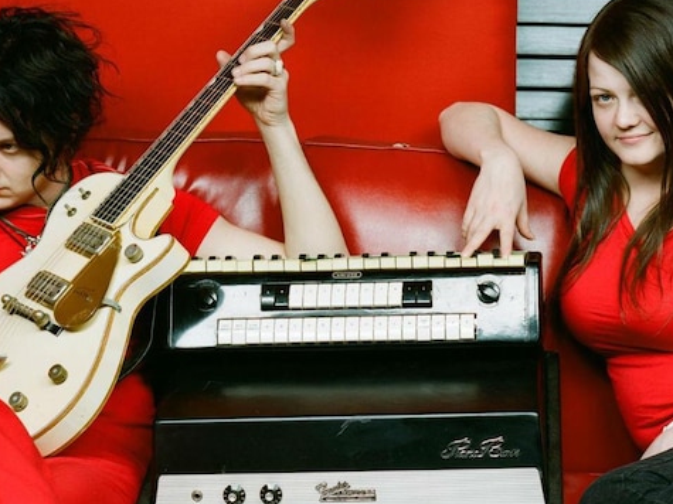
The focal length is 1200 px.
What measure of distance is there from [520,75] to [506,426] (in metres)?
1.12

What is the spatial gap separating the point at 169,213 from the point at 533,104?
0.91 meters

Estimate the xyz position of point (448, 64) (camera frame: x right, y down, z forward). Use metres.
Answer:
(0.25, -0.42, 2.67)

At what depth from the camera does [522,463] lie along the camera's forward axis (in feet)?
5.52

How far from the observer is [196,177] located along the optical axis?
2390 millimetres

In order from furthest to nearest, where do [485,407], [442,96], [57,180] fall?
[442,96], [57,180], [485,407]

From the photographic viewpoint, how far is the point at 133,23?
2727mm

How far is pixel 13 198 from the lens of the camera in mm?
2104

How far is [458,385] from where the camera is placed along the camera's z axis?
1754 millimetres

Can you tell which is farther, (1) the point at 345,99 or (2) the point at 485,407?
(1) the point at 345,99

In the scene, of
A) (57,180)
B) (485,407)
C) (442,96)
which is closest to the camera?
(485,407)

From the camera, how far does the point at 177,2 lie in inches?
107

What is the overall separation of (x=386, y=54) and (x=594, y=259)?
0.83 meters

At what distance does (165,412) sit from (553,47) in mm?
1261

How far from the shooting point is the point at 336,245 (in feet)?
7.22

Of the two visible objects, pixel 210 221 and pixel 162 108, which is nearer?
pixel 210 221

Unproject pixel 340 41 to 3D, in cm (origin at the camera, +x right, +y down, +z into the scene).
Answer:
(1, -47, 269)

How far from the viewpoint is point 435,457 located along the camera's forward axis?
170 centimetres

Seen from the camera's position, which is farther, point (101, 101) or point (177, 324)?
point (101, 101)

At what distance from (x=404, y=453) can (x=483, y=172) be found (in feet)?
2.10

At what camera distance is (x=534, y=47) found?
2566mm

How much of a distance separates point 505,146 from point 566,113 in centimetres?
44

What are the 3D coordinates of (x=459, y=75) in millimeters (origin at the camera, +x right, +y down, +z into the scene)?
(274, -392, 2666)
